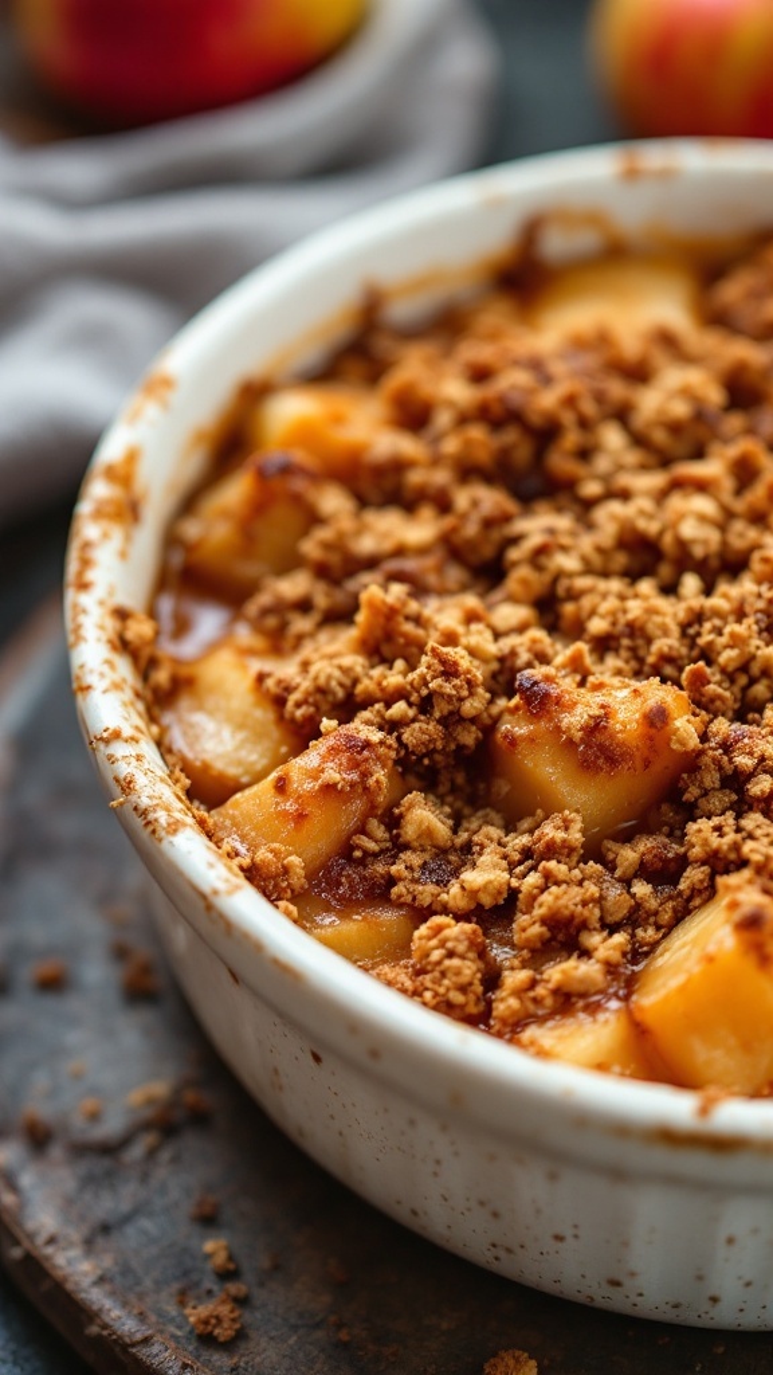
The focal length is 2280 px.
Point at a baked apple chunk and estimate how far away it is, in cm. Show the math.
Location: (591, 748)
Edge pixels: (491, 762), (695, 737)
Apparent size = √((695 − 491)² + (762 − 737)²) = 206 px
Actual size ≈ 3.2 cm
Depth = focal length × actual size ÷ apparent size = 2280 × 3.2 ÷ 206 = 35.4 cm
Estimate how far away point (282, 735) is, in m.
0.38
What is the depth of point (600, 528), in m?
0.40
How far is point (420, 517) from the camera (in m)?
0.41
